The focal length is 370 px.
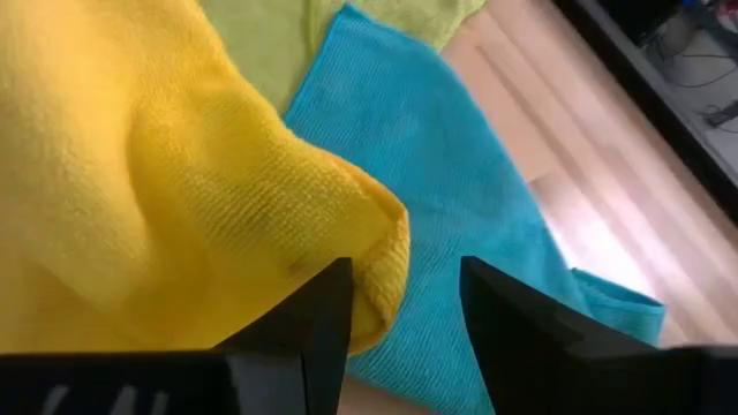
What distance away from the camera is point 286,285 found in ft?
0.440

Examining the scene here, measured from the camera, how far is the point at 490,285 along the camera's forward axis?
0.084 meters

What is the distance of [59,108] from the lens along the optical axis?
0.116 meters

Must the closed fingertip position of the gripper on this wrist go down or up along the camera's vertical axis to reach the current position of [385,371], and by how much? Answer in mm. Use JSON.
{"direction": "down", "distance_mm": 46}

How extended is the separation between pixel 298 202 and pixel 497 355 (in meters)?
0.082

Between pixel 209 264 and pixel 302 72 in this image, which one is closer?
pixel 209 264

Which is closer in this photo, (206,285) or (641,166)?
(206,285)

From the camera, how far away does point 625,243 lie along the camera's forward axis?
9.99 inches

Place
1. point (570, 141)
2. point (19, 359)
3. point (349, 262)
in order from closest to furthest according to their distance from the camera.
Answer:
point (19, 359), point (349, 262), point (570, 141)

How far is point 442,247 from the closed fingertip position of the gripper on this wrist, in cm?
7.0

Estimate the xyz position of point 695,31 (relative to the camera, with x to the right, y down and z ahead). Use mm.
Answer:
(1976, -1088, 2283)

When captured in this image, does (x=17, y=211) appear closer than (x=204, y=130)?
Yes

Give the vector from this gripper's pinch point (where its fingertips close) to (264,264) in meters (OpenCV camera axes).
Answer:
(-0.050, 0.002, 0.025)

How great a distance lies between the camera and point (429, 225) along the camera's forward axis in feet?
0.594

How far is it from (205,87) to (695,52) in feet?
10.268

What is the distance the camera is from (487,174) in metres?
0.203

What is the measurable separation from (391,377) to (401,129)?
0.126 meters

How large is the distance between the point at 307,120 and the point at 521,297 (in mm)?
149

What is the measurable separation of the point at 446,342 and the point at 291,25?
0.196 metres

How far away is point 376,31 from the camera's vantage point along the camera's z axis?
0.777 ft

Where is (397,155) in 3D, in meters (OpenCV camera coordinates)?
(0.012, -0.028, 0.200)

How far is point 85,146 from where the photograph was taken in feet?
0.393

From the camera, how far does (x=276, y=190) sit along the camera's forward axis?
0.133m

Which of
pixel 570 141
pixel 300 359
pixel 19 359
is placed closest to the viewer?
pixel 19 359

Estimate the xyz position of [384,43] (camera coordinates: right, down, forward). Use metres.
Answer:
(0.006, -0.104, 0.234)

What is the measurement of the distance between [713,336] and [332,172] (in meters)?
0.277

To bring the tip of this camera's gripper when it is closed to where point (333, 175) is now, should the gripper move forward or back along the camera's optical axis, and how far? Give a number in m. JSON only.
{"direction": "forward", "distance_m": 0.023}
